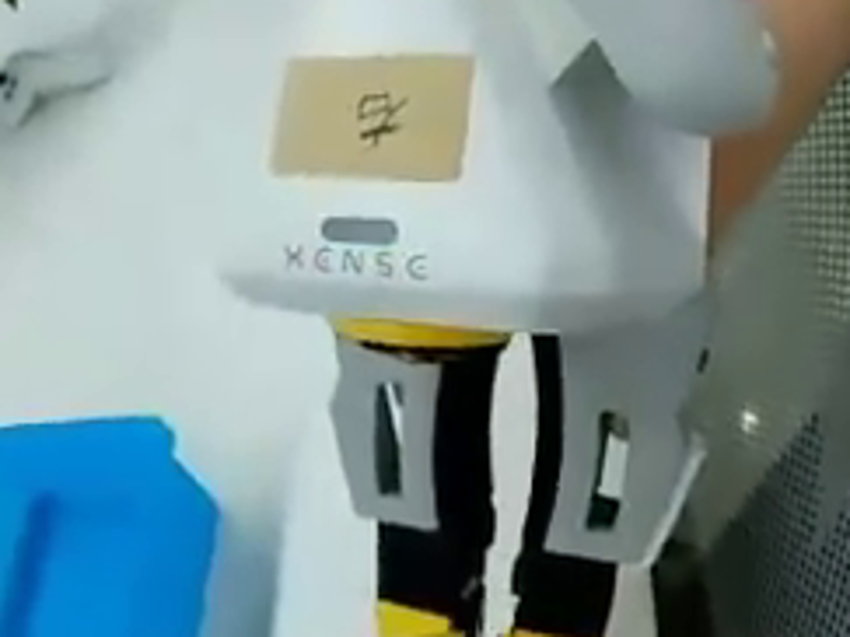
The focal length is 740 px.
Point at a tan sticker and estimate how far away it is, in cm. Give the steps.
Pixel: (372, 110)
Opposite edges: (368, 181), (375, 58)
Span in pixels = √((375 − 368)² + (181 − 58)²) = 123 px
True span ≈ 1.4 cm
Distance from the camera = focal length × true span / span in pixels = 740 × 1.4 / 123 = 8.4 cm
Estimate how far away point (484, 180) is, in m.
0.078
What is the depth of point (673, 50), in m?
0.070
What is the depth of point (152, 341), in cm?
34.8
